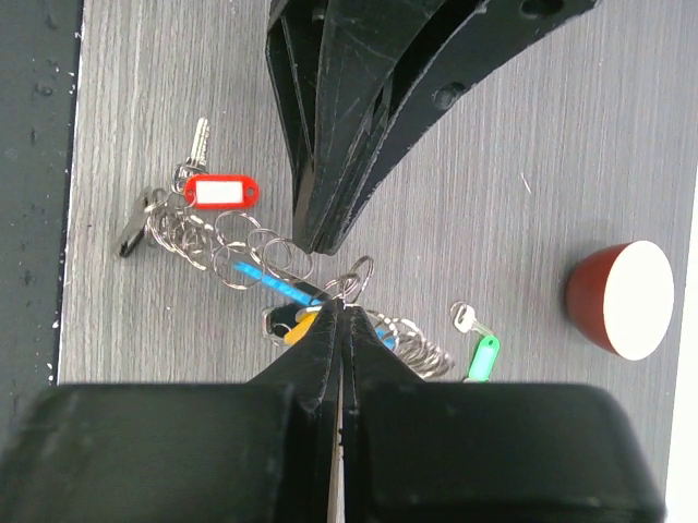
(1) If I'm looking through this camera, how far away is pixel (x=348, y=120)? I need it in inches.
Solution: Approx. 4.6 in
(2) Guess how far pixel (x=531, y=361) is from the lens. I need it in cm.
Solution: Approx. 43.3 cm
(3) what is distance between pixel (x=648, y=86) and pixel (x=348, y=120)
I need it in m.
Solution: Approx. 0.552 m
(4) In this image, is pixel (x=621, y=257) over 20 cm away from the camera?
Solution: Yep
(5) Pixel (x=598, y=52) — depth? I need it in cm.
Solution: Approx. 45.6 cm
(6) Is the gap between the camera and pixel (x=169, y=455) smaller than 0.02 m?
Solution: Nope
